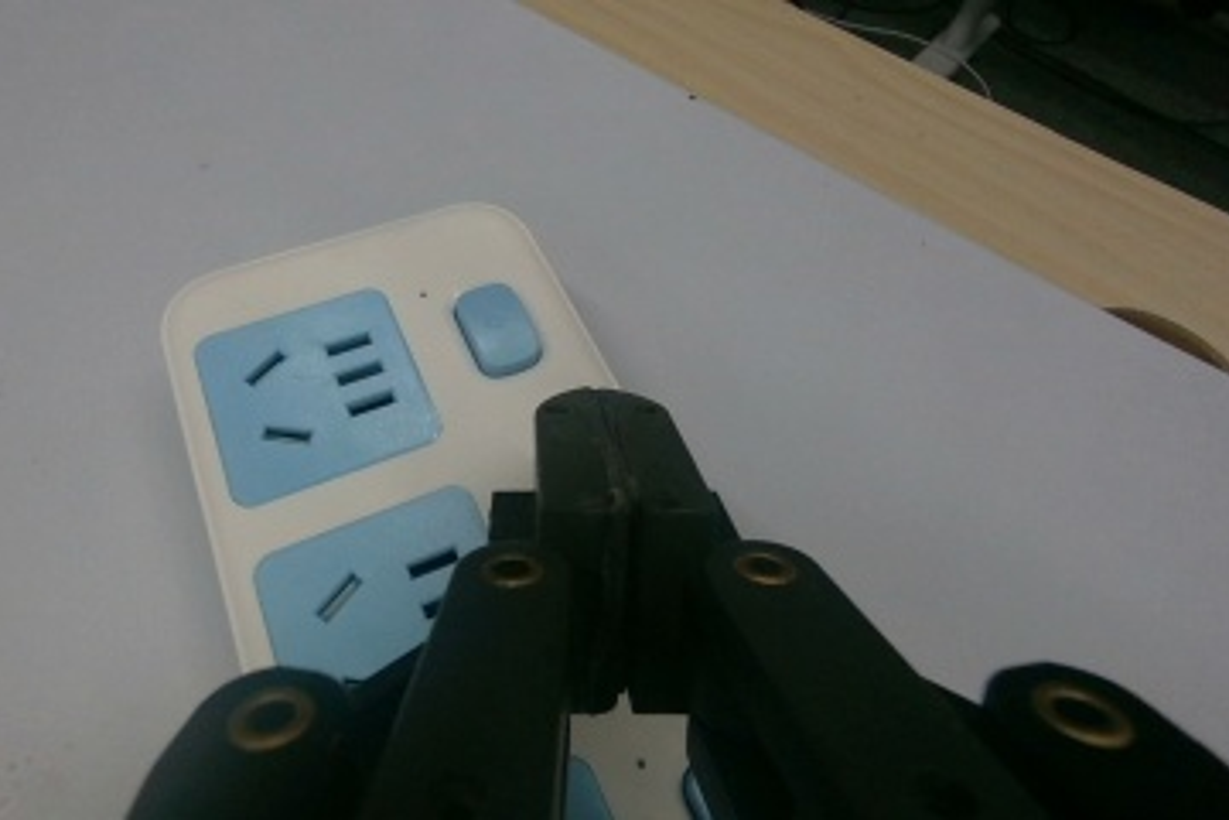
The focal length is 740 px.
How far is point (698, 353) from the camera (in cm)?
16.9
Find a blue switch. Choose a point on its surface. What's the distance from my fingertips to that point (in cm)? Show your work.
Where the fingertips would meet: pixel (589, 466), depth: about 11.2 cm
Blue switch: pixel (500, 333), depth: about 12.9 cm
Forward = object depth - fingertip depth = 12.9 - 11.2 = 1.7 cm
Right of the fingertips: about -1.4 cm
Down from the fingertips: about -2.2 cm
Distance = sqrt(forward^2 + right^2 + down^2) = sqrt(1.7^2 + (-1.4)^2 + (-2.2)^2) = 3.1 cm
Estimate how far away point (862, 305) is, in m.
0.179
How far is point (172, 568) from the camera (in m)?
0.136
